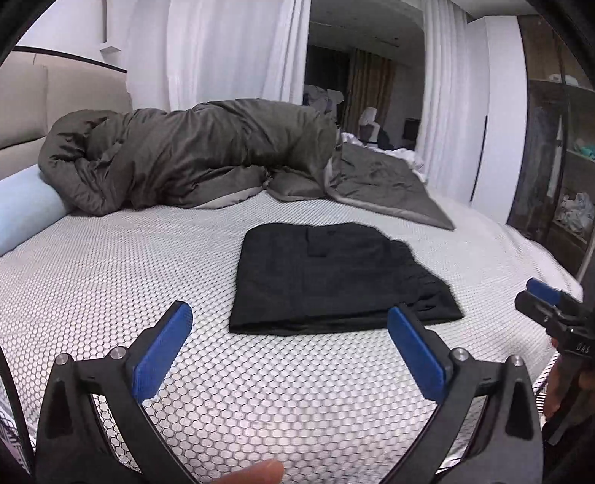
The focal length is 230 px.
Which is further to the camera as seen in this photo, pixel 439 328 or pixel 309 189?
pixel 309 189

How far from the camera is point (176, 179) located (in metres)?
0.66

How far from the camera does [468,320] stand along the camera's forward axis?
348mm

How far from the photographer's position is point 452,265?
545 mm

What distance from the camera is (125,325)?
0.25 meters

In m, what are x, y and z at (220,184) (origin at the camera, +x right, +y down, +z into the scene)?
(-0.258, -0.191, 0.745)

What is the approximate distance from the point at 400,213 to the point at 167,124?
89.4 centimetres

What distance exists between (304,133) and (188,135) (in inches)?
18.65

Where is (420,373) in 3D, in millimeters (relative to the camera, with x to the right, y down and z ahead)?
(49, 52, 73)

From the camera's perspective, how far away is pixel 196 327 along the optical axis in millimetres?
281

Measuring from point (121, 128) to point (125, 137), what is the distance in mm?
67

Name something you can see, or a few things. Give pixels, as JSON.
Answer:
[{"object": "white honeycomb-patterned bed cover", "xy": [125, 286]}]

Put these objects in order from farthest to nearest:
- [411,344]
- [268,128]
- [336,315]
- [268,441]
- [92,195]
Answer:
[268,128] > [92,195] > [336,315] > [268,441] > [411,344]

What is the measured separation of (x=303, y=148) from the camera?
2.954 ft

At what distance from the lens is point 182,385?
0.20 meters

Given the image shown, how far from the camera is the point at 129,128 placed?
0.63 metres

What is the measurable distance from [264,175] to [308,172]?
0.17 metres

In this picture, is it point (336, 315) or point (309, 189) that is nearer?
point (336, 315)
